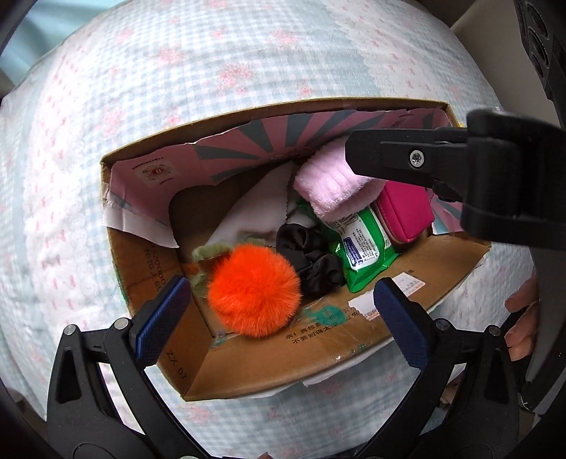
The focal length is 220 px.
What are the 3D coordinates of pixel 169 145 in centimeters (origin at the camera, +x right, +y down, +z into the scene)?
(-7.2, -4.5, 12.0)

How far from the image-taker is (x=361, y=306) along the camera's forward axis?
0.531ft

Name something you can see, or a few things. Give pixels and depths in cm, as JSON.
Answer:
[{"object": "fluffy pink cloth", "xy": [329, 184], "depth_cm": 15.9}, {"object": "open cardboard box", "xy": [269, 367], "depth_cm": 12.2}, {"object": "black scrunchie", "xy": [308, 261], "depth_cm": 18.4}, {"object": "green wipes pack", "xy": [361, 244], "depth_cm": 19.3}, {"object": "white cloth", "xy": [258, 208], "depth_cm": 19.4}, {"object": "magenta pouch", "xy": [407, 208], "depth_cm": 19.1}]

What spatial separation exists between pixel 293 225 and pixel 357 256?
0.068 m

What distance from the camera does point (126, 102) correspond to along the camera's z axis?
0.198 m

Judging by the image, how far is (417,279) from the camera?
0.541 feet

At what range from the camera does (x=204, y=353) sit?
150 millimetres

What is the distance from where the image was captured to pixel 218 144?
13.6 cm

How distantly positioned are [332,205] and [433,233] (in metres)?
0.171

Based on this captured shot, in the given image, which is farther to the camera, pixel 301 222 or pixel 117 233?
pixel 301 222

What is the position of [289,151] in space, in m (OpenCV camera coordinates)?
(0.006, -0.059, 0.192)

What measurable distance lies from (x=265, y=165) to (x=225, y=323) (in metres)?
0.147

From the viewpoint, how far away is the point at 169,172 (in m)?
0.150

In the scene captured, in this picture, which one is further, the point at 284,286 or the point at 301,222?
the point at 301,222

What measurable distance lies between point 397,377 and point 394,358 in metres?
0.044

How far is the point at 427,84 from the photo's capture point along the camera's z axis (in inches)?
10.84

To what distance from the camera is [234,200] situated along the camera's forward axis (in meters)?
0.204

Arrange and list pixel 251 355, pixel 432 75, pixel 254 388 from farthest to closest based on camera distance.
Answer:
pixel 432 75
pixel 251 355
pixel 254 388
